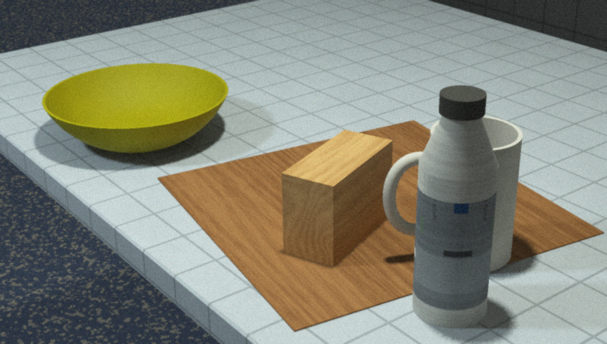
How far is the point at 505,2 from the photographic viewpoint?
1296 mm

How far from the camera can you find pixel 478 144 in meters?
0.597

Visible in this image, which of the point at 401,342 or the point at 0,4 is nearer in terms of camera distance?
the point at 401,342

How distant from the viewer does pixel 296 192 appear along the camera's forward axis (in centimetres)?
70.8

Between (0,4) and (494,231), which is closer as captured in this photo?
(494,231)

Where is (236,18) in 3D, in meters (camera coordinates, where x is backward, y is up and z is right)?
(-1.339, 0.220, -0.096)

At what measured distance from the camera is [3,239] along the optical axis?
2406 millimetres

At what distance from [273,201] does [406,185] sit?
0.403 ft

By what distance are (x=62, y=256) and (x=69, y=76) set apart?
1286 millimetres

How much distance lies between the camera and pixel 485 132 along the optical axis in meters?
0.604

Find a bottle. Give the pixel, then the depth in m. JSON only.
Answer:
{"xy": [455, 213], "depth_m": 0.606}

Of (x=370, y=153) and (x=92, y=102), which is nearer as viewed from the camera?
(x=370, y=153)

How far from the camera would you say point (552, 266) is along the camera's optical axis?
71.7 cm

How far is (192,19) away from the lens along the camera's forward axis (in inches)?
52.69

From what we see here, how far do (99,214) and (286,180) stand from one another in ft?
0.629

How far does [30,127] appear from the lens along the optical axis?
0.982m

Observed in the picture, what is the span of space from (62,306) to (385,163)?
153.0cm

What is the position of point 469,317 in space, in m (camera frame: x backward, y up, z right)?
(-0.644, -0.101, 0.115)
